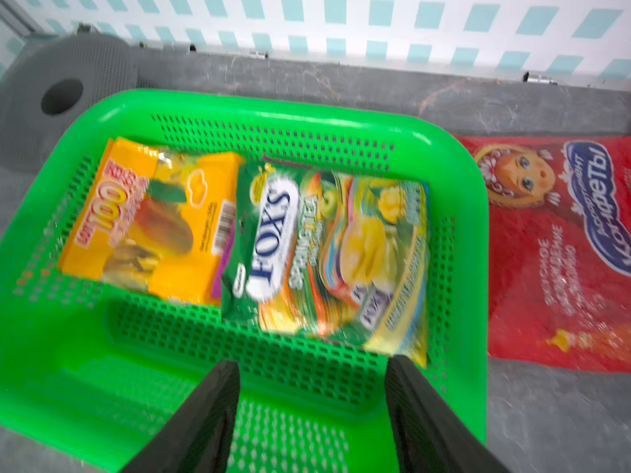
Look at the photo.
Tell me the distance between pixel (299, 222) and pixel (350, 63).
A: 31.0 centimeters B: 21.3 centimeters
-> A
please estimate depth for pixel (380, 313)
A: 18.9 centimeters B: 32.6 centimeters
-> A
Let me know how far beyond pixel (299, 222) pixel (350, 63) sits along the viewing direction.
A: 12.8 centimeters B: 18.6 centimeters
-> B
